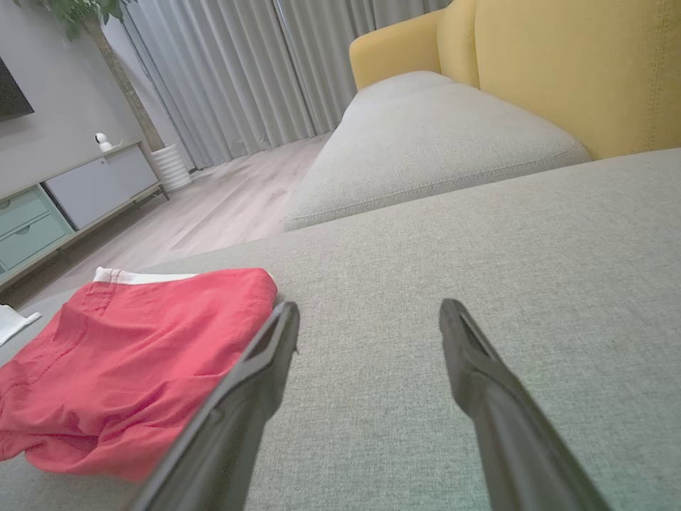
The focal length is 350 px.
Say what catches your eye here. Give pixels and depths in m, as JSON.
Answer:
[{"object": "garment", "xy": [122, 362], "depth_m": 0.221}]

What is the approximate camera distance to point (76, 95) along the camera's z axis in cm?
272.1

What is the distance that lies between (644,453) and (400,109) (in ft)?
3.636

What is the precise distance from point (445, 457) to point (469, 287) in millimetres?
120

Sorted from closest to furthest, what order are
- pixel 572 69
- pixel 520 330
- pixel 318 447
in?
pixel 318 447 → pixel 520 330 → pixel 572 69

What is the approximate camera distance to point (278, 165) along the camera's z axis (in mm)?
2938

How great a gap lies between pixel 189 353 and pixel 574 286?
0.246m

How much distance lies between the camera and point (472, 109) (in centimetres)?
83.1

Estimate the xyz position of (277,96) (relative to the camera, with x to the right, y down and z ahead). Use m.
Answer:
(-0.607, -1.549, 3.586)

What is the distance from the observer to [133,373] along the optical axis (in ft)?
0.713

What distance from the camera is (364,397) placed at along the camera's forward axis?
7.33 inches

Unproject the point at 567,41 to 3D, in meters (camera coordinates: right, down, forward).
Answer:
(0.396, -0.376, 0.603)

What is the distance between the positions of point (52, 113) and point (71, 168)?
0.613m

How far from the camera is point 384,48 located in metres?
2.512

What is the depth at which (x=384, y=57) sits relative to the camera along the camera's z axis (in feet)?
8.326

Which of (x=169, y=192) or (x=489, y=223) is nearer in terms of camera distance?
(x=489, y=223)

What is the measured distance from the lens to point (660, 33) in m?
0.408

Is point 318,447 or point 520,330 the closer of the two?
point 318,447
